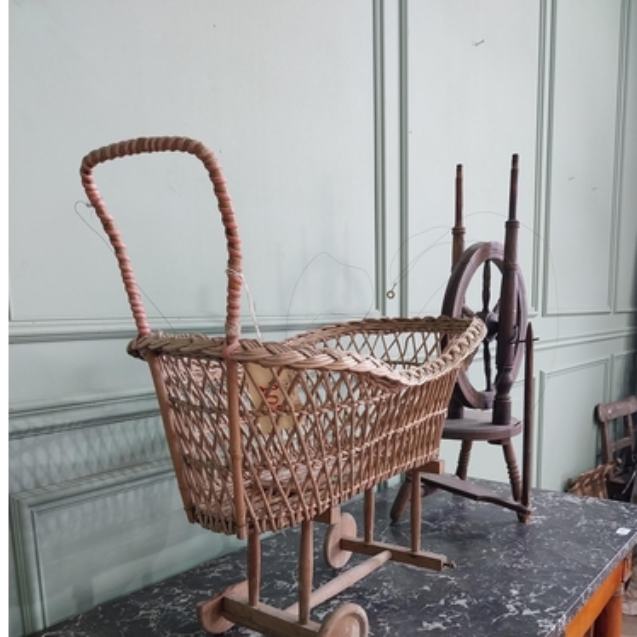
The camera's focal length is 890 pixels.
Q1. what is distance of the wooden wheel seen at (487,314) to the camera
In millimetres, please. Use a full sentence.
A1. The camera is separated from the wooden wheel seen at (487,314) by 1489 mm.

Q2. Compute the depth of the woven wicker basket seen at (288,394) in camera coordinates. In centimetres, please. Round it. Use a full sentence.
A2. Along the camera's viewing axis, the woven wicker basket seen at (288,394) is 93 cm out.

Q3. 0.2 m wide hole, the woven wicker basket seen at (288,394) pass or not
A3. nope

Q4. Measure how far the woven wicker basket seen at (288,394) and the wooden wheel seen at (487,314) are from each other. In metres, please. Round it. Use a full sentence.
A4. From the woven wicker basket seen at (288,394) to the wooden wheel seen at (487,314) it is 0.66 m.

